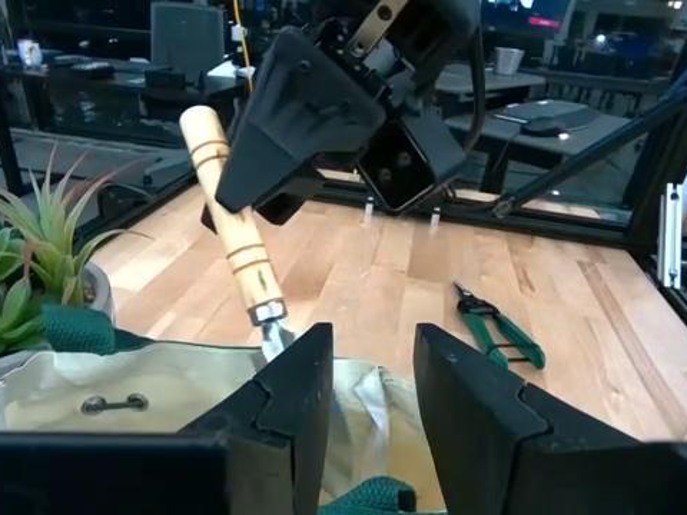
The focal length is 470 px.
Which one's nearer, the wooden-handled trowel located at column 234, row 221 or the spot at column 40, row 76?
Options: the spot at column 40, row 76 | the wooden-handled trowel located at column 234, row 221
the wooden-handled trowel located at column 234, row 221
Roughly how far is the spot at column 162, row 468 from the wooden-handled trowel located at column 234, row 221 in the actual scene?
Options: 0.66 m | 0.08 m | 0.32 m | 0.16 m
0.16 m
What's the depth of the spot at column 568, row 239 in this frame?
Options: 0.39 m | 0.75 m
0.75 m
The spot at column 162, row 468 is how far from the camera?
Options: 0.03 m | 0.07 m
0.03 m
